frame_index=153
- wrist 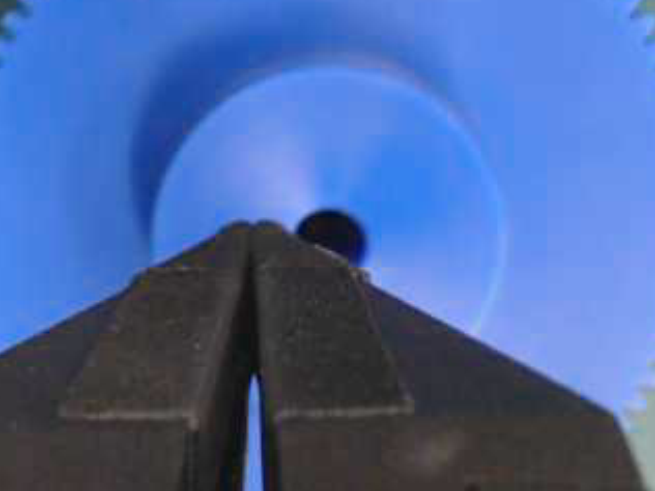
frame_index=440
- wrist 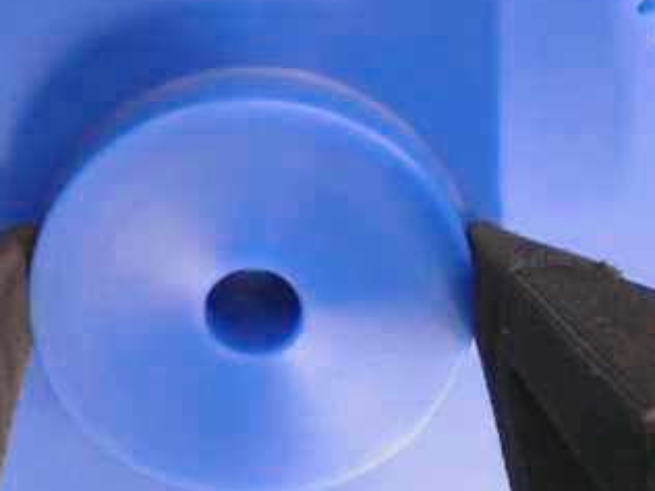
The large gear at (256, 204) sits 16 centimetres from the camera.
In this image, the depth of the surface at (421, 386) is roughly 17 centimetres.
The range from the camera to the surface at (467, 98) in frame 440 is 17 centimetres.
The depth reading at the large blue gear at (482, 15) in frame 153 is 22 centimetres.
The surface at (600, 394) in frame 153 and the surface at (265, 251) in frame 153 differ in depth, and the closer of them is the surface at (265, 251) in frame 153.
